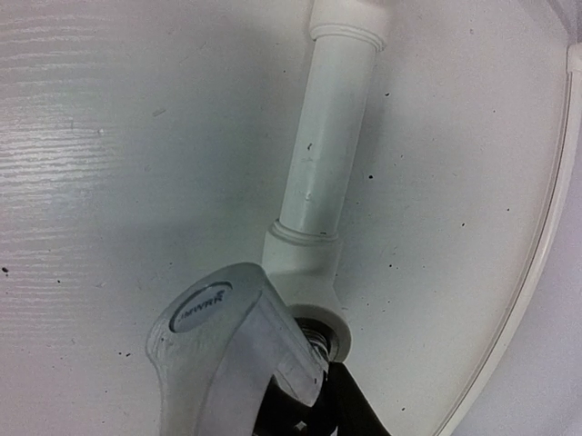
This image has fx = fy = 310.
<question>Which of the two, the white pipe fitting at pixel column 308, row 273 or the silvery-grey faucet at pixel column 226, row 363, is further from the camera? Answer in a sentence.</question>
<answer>The white pipe fitting is deeper.</answer>
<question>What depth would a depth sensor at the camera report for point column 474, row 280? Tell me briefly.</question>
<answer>Depth: 27.7 centimeters.</answer>
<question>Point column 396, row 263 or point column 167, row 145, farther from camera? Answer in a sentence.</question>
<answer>Point column 396, row 263, it's more distant.</answer>
